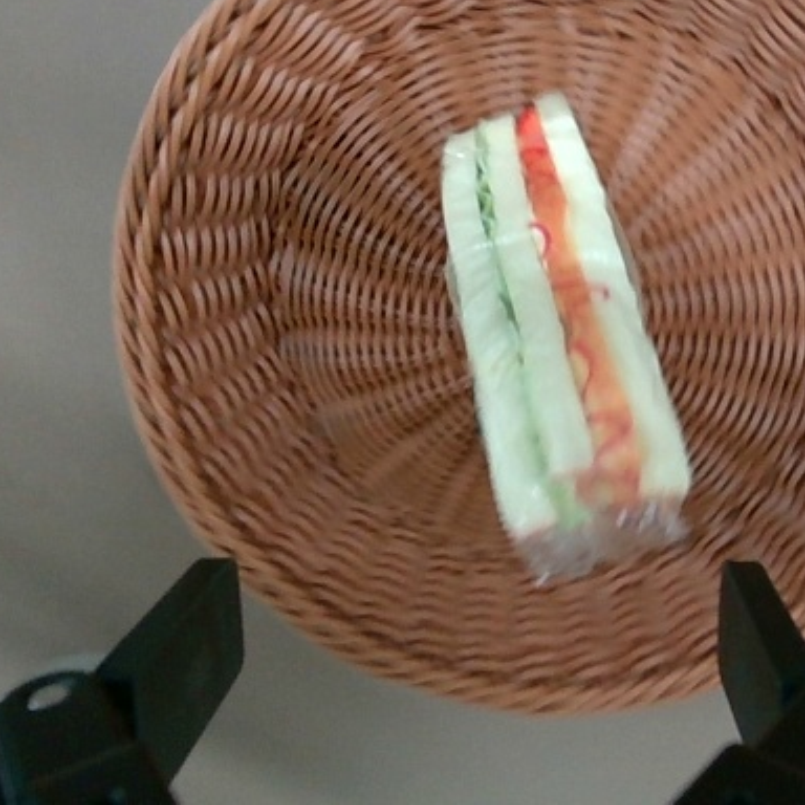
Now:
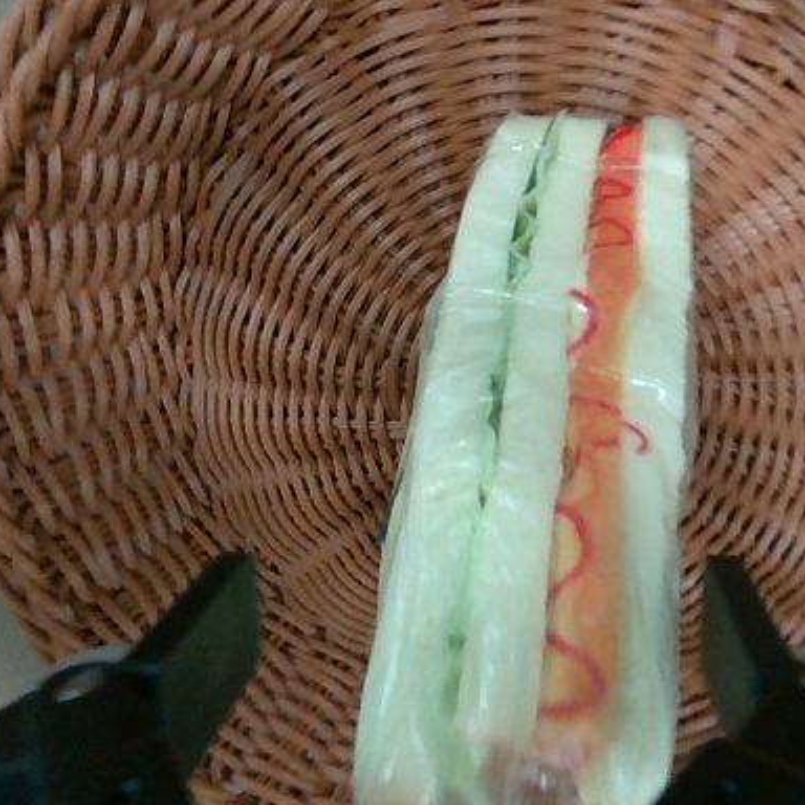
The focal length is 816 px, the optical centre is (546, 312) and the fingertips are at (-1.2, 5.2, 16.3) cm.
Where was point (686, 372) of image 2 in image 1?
[617, 241]
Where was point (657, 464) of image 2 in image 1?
[617, 300]
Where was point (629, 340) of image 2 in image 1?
[574, 237]
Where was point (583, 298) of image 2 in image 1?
[537, 225]
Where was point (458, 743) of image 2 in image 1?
[556, 483]
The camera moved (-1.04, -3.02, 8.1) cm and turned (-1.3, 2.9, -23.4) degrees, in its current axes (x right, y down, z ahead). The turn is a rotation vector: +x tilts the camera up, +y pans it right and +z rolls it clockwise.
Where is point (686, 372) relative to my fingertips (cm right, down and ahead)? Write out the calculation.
In image 1: (617, 241)
Lens distortion: small
Without the rotation = (617, 241) rotated by (1.3, -2.9, 23.4) degrees = (603, 249)
Parallax in y = 249 - 372 = -123 px
Pixels from centre = 249 - 312 = -63 px
Depth = (focal length · move down - pixels from centre · move ahead) / parallax = (816 · (-3.02) - (-63) · 8.1) / (-123) = (-2464.32 - (-510.3)) / (-123) = -1954.02 / (-123) = 15.9 cm
Right of the camera = (x - centre x) · depth / focal length = (686 - 546) · 15.9 / 816 = 2.7 cm
Down from the camera = (y - centre y) · depth / focal length = (372 - 312) · 15.9 / 816 = 1.2 cm
Offset = (right, down, depth) - fingertips = (2.7, 1.2, 15.9) - (-1.2, 5.2, 16.3) = (3.9, -4.0, -0.4) cm
Would closing now pinch that exact spot? no
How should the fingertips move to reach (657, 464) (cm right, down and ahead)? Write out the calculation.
In image 1: (617, 300)
Lens distortion: small
Without the rotation = (617, 300) rotated by (1.3, -2.9, 23.4) degrees = (579, 303)
Parallax in y = 303 - 464 = -161 px
Pixels from centre = 303 - 312 = -9 px
Depth = (focal length · move down - pixels from centre · move ahead) / parallax = (816 · (-3.02) - (-9) · 8.1) / (-161) = (-2464.32 - (-72.9)) / (-161) = -2391.42 / (-161) = 14.9 cm
Right of the camera = (x - centre x) · depth / focal length = (657 - 546) · 14.9 / 816 = 2.0 cm
Down from the camera = (y - centre y) · depth / focal length = (464 - 312) · 14.9 / 816 = 2.8 cm
Offset = (right, down, depth) - fingertips = (2.0, 2.8, 14.9) - (-1.2, 5.2, 16.3) = (3.2, -2.4, -1.4) cm
Would closing now pinch that exact spot? no
